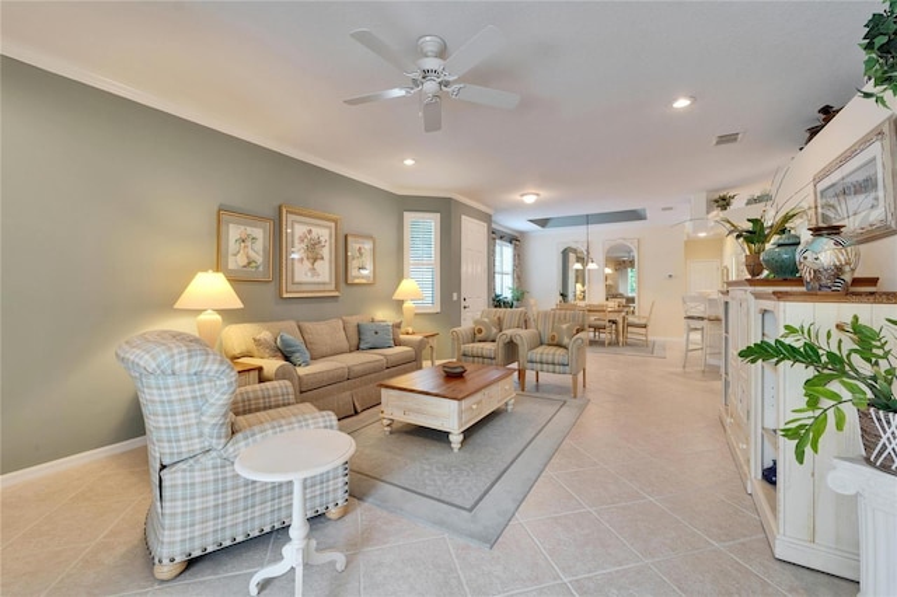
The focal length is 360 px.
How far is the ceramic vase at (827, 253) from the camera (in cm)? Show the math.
Edge pixels: (827, 225), (827, 291)
Actual size ~ 30.7 cm
Size in the image = 291 - 225 = 66 px
Distance = focal length * actual size / size in the image = 360 * 30.7 / 66 = 167.5 cm
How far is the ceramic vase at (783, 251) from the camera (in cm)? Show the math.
Edge pixels: (786, 229), (786, 278)
Actual size ~ 29.6 cm
Size in the image = 278 - 229 = 49 px
Distance = focal length * actual size / size in the image = 360 * 29.6 / 49 = 217.5 cm
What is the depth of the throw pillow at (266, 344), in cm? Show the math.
Edge pixels: (252, 336), (284, 358)
Actual size ~ 36.2 cm
Size in the image = sqrt((284 - 252)**2 + (358 - 336)**2) = 39 px
Distance = focal length * actual size / size in the image = 360 * 36.2 / 39 = 334.2 cm
